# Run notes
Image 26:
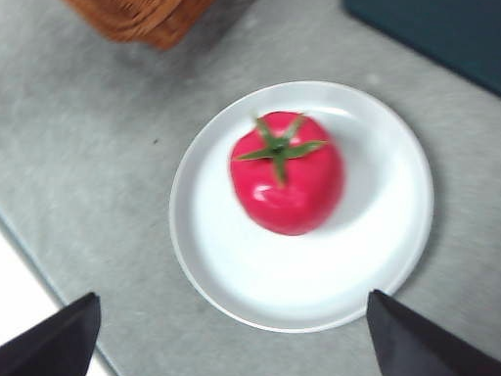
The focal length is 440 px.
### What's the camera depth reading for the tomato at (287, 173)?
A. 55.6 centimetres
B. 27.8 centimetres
B. 27.8 centimetres

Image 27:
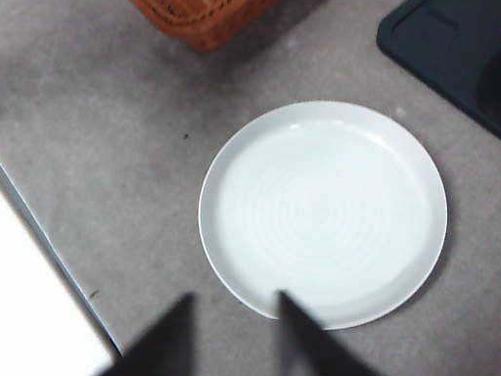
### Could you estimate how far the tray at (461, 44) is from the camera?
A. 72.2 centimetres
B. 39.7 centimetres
B. 39.7 centimetres

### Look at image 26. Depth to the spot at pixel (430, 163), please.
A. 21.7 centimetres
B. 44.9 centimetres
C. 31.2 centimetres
C. 31.2 centimetres

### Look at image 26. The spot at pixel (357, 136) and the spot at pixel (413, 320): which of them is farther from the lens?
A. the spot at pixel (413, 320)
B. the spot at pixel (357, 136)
B. the spot at pixel (357, 136)

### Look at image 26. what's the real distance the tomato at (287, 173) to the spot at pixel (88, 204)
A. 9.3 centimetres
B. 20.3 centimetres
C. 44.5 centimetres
B. 20.3 centimetres

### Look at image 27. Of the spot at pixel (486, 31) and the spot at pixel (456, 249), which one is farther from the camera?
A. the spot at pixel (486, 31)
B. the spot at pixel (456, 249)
A. the spot at pixel (486, 31)

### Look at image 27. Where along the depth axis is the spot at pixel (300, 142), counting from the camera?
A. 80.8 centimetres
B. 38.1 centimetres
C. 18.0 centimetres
B. 38.1 centimetres

